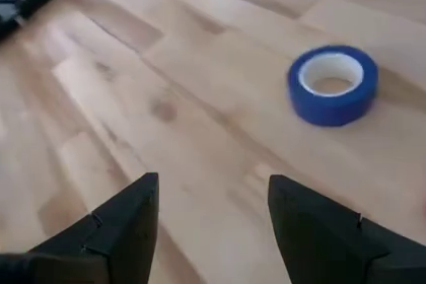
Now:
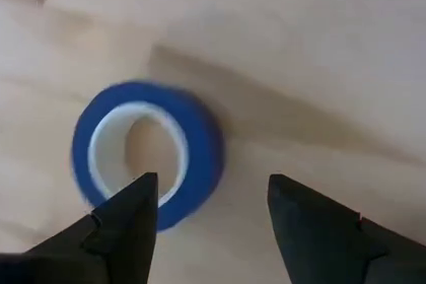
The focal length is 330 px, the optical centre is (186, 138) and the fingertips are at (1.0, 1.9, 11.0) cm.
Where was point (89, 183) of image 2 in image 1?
[296, 83]
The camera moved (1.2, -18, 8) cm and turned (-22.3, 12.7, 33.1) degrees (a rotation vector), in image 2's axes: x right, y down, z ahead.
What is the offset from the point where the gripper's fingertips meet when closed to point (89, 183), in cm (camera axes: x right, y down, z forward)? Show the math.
Match in image 1: (296, 83)
Lens distortion: small
With the camera's turn undone = (296, 83) rotated by (22.3, -12.7, -33.1) degrees = (141, -95)
Disparity in y = -95 − 183 = -278 px
Pixels from centre = -95 − 138 = -233 px
Depth = (focal length × move down − pixels from centre × move ahead) ÷ disparity = (330 × (-18) − (-233) × 8) ÷ (-278) = (-5940 − (-1864)) ÷ (-278) = -4076 ÷ (-278) = 14.7 cm
Right of the camera = (x − centre x) × depth ÷ focal length = (89 − 186) × 14.7 ÷ 330 = -4.3 cm
Down from the camera = (y − centre y) × depth ÷ focal length = (183 − 138) × 14.7 ÷ 330 = 2.0 cm
From the fingertips = (right, down, depth) − fingertips = (-4.3, 2.0, 14.7) − (1.0, 1.9, 11.0) = (-5.3, 0.1, 3.7) cm
Between the fingers? no
